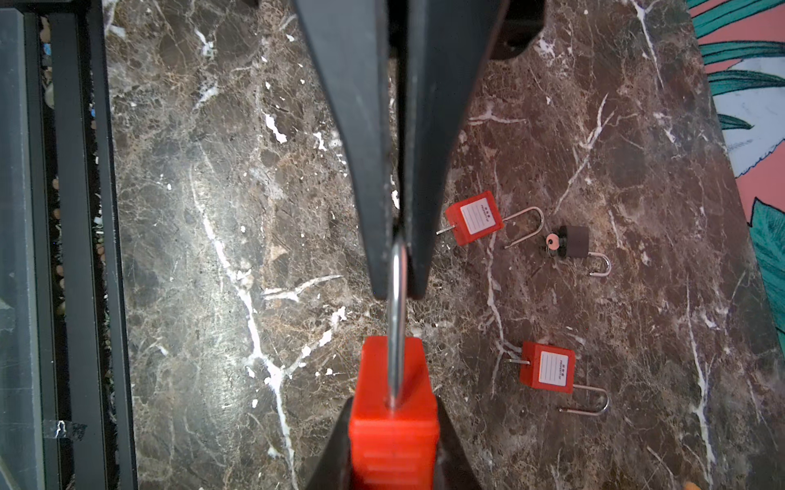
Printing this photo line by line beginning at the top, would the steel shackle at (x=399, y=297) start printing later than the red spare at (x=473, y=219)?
Yes
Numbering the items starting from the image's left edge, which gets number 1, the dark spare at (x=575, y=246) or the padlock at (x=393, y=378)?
The padlock
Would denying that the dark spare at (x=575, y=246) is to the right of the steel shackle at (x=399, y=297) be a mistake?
Yes
